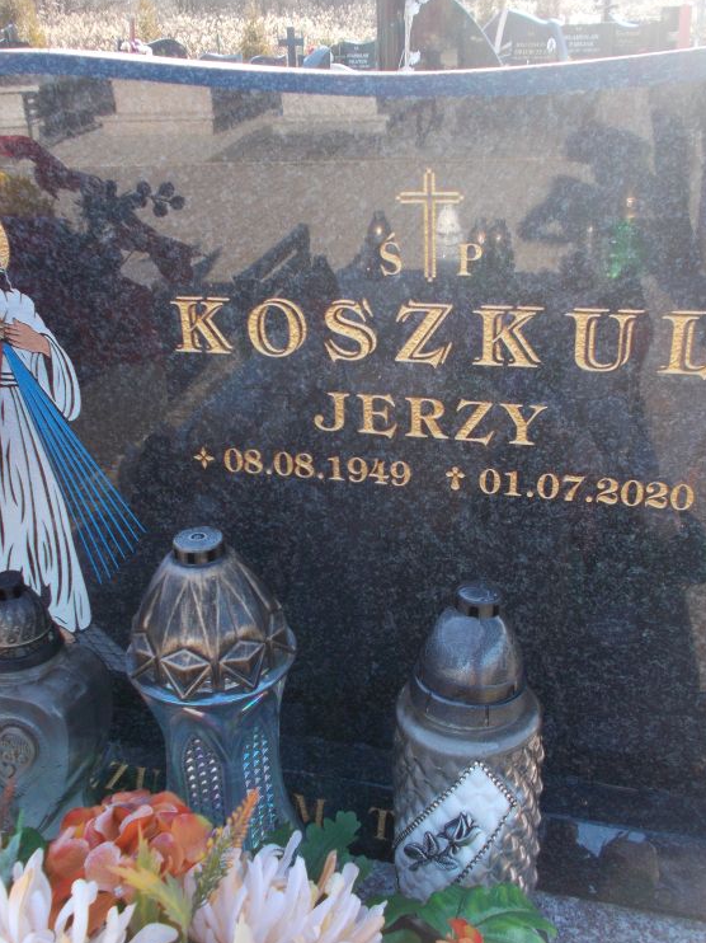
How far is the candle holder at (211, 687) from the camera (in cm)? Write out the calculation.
Endpoints: (217, 529), (213, 824)
Actual size ~ 22.5 cm
Size in pixels = sqrt((217 - 213)**2 + (824 - 529)**2) = 295 px
Focal length ~ 980 px
Depth = focal length * actual size / size in pixels = 980 * 22.5 / 295 = 74.7 cm
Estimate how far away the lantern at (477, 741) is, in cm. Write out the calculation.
Endpoints: (467, 583), (467, 885)
Actual size ~ 21.7 cm
Size in pixels = 885 - 583 = 302 px
Depth = focal length * actual size / size in pixels = 980 * 21.7 / 302 = 70.4 cm
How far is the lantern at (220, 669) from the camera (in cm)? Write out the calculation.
Endpoints: (215, 528), (211, 822)
Actual size ~ 22.4 cm
Size in pixels = sqrt((215 - 211)**2 + (822 - 528)**2) = 294 px
Depth = focal length * actual size / size in pixels = 980 * 22.4 / 294 = 74.7 cm
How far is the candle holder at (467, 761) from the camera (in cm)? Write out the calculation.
Endpoints: (467, 583), (467, 885)
Actual size ~ 21.7 cm
Size in pixels = 885 - 583 = 302 px
Depth = focal length * actual size / size in pixels = 980 * 21.7 / 302 = 70.4 cm
